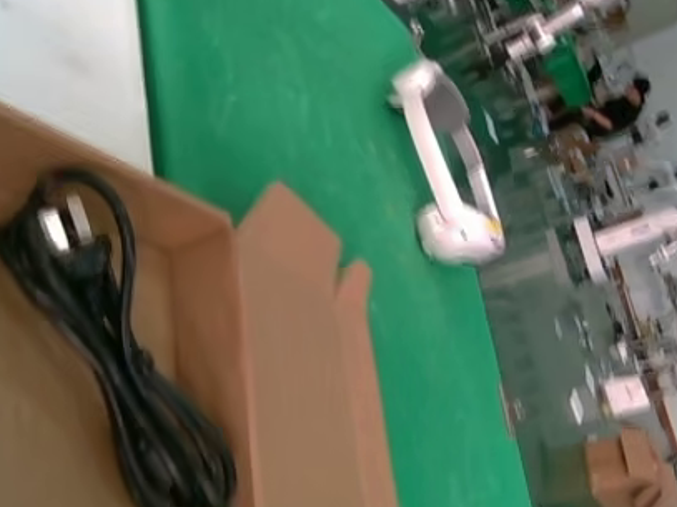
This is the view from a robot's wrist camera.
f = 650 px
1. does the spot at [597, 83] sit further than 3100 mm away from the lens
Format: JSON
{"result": true}
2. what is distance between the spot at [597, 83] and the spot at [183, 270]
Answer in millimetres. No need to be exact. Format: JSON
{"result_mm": 7226}
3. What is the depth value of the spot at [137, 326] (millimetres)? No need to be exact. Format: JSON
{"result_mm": 384}
